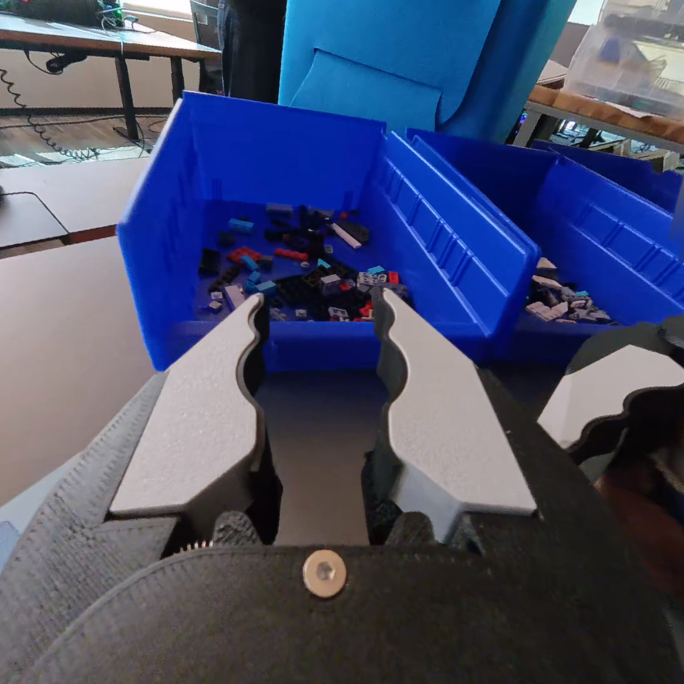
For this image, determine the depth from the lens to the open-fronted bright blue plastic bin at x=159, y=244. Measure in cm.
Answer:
18.6
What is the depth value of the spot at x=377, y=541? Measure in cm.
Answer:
17.4
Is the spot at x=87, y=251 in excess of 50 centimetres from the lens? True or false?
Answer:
false
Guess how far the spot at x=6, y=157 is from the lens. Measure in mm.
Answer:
2098
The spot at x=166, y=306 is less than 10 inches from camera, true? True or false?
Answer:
true
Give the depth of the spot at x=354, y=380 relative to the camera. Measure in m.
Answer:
0.246
